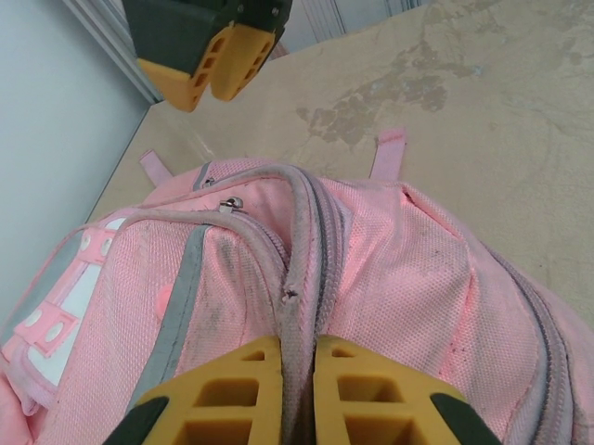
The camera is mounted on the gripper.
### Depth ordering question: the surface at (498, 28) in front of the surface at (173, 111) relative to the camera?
yes

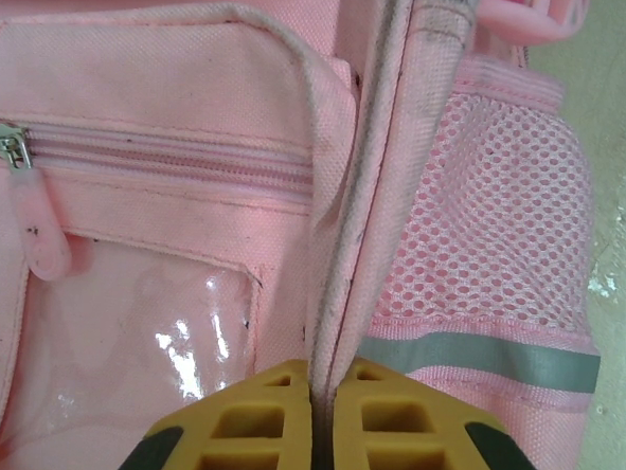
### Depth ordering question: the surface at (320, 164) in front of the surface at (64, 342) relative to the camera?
yes

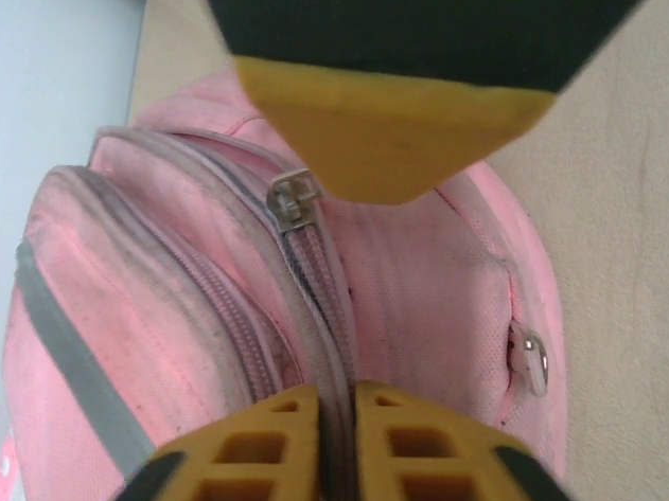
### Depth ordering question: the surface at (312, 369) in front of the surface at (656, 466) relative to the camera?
yes

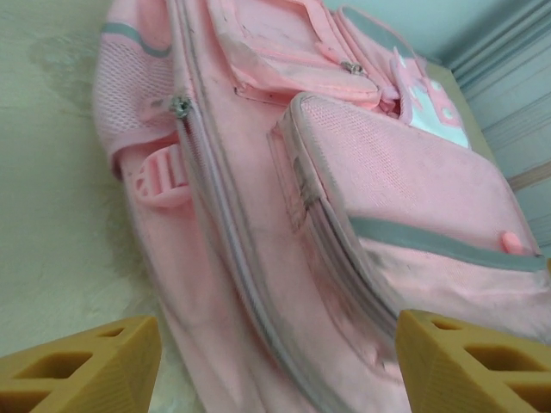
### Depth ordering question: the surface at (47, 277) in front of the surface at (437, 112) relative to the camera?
yes

